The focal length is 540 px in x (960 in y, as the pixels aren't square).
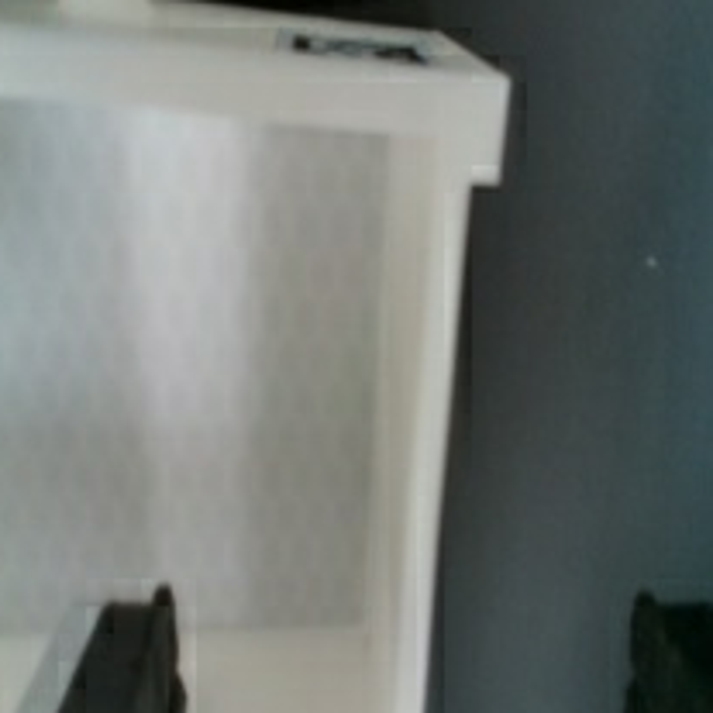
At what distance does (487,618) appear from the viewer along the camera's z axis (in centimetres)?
14.1

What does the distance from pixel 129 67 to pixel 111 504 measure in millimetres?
75

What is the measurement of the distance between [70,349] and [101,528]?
0.025 m

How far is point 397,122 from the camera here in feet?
0.224

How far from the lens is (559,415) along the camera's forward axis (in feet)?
0.424

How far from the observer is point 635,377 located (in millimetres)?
129

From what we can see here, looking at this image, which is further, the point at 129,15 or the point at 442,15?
the point at 442,15

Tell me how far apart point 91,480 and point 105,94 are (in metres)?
0.071

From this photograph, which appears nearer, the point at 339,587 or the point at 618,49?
the point at 618,49

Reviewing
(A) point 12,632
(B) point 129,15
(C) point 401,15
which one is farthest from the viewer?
(A) point 12,632

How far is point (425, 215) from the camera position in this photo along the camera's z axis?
77 millimetres

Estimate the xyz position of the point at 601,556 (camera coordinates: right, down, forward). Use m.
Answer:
(0.063, 0.029, 0.139)

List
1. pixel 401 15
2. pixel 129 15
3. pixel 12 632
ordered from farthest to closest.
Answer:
1. pixel 12 632
2. pixel 401 15
3. pixel 129 15

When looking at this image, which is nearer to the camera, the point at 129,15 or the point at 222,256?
the point at 129,15

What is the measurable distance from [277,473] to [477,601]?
0.055m

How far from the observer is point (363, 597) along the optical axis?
0.134m

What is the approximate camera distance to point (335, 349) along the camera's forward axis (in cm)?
11.9

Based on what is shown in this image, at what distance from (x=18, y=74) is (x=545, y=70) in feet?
0.303

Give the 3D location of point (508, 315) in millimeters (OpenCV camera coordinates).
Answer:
(34, -5, 122)

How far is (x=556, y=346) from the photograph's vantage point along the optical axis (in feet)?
0.410

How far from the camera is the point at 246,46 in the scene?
6.9 cm

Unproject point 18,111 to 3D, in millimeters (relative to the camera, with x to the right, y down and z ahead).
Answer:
(-63, -26, 104)

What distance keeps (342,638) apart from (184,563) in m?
0.039
